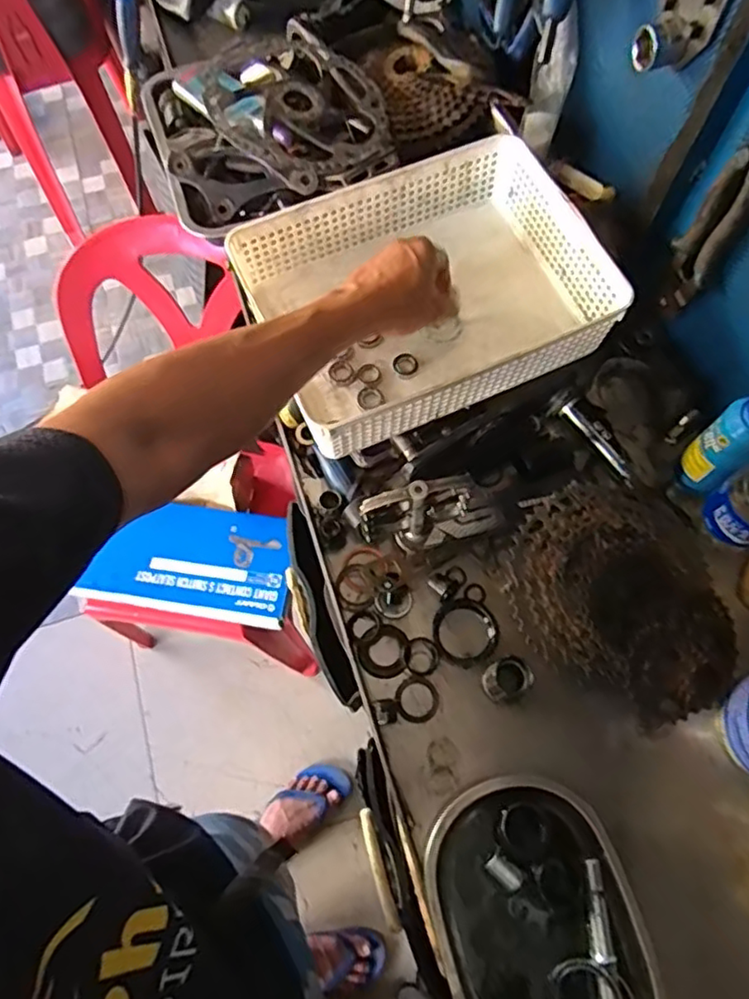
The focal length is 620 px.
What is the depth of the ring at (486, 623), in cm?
57.9
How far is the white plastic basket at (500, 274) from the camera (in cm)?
63.5
